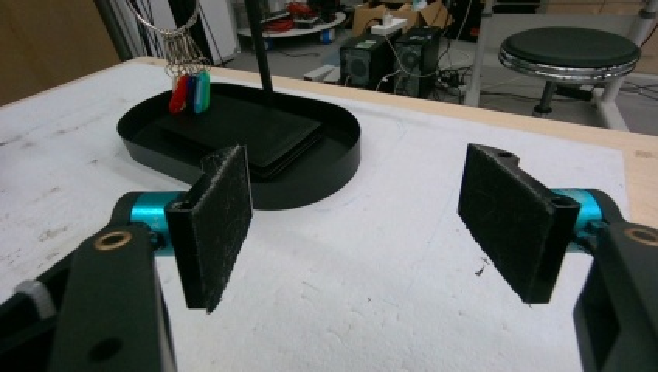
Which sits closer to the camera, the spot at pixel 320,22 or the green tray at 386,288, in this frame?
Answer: can't see any green tray
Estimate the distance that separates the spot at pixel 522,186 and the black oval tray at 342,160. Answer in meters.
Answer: 0.211
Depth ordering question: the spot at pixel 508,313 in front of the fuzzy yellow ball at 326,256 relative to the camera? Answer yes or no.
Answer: not found
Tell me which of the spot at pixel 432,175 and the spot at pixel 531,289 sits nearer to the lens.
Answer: spot at pixel 531,289
